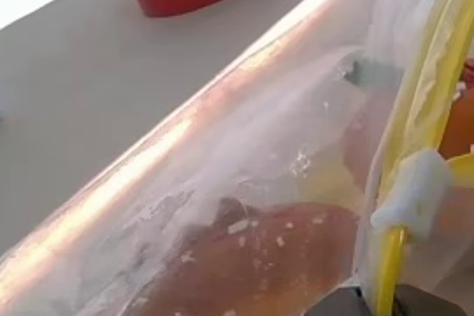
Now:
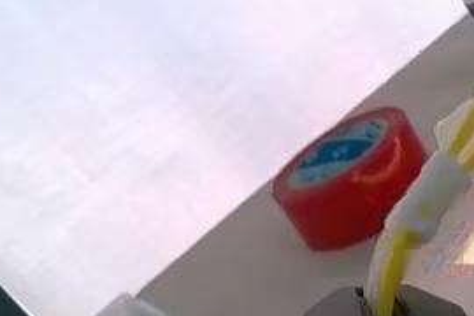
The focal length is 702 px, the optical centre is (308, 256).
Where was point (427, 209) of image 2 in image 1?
moved
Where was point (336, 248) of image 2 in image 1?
[172, 15]
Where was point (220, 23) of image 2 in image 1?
out of view
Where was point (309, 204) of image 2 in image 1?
out of view
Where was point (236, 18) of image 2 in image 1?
out of view
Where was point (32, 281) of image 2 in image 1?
out of view
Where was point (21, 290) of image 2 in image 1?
out of view
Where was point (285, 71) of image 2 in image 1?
out of view
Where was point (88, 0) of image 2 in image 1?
out of view
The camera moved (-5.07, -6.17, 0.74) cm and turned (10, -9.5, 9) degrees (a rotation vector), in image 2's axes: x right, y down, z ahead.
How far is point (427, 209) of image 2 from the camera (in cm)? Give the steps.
Same point in image 1: it moved, so can't triangulate
Estimated depth ≈ 9.0 cm
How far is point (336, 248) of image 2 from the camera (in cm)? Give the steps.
Same point in image 1: (172, 15)
Lens distortion: small
With the camera's turn undone = (172, 15) rotated by (-10, 9.5, -9) degrees = (269, 162)
Parallax in y = 162 − 248 = -86 px
Pixels from centre = 162 − 256 = -94 px
Depth = (focal length × move down − pixels from centre × move ahead) ÷ parallax = (702 × (-6.17) − (-94) × 0.74) ÷ (-86) = (-4331.34 − (-69.56)) ÷ (-86) = -4261.78 ÷ (-86) = 49.6 cm
